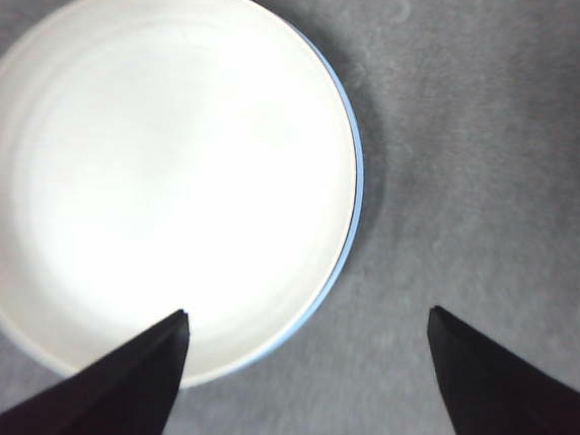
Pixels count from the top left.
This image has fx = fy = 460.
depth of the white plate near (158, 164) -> 26.6 cm
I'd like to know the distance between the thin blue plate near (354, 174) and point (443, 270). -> 6.9 cm
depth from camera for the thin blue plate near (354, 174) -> 22.3 cm
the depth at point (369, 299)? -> 24.1 cm
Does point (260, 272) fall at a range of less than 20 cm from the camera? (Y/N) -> N
